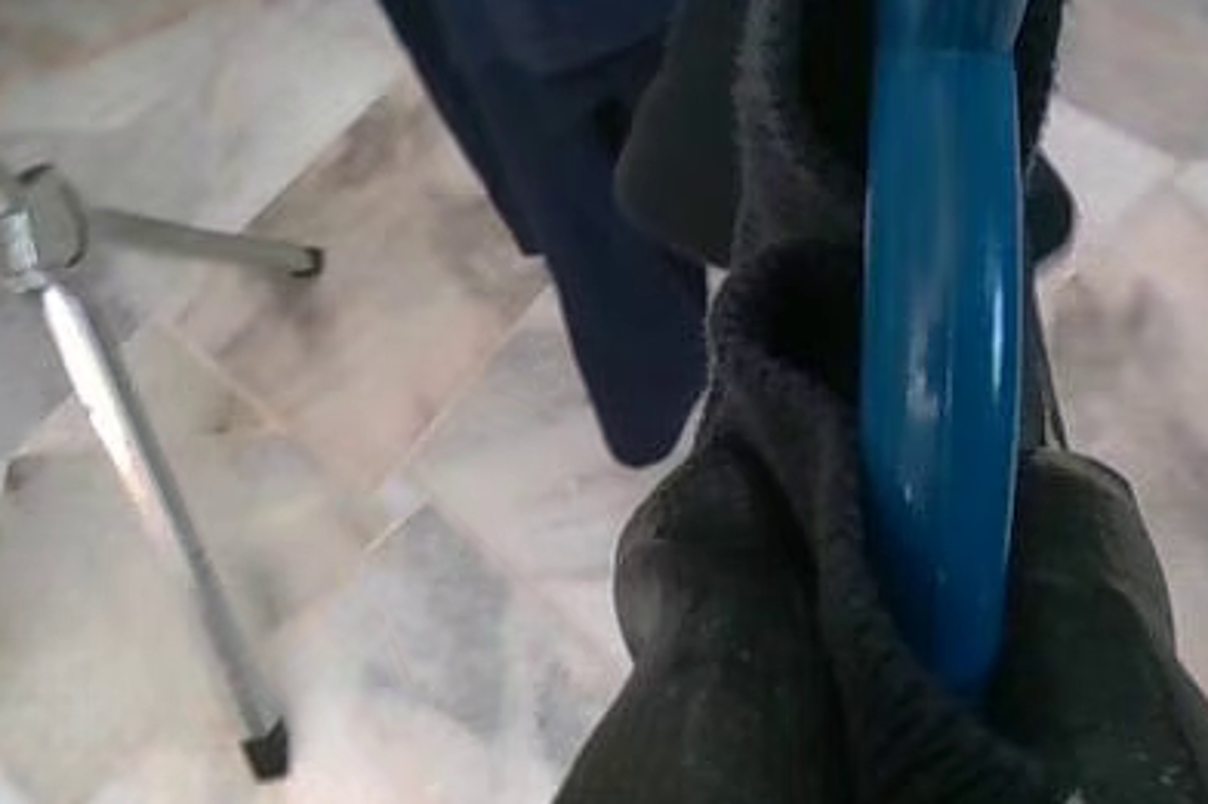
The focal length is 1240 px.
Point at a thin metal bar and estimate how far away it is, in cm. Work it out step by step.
Location: (90, 361)
Edge pixels: (50, 274), (266, 737)
Apparent size = sqrt((266 - 50)^2 + (737 - 274)^2) = 511 px
Real size ≈ 31.9 cm
Depth = focal length * real size / apparent size = 1240 * 31.9 / 511 = 77.4 cm
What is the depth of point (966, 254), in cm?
6.7
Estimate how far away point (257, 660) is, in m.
0.864
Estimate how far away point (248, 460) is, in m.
0.953
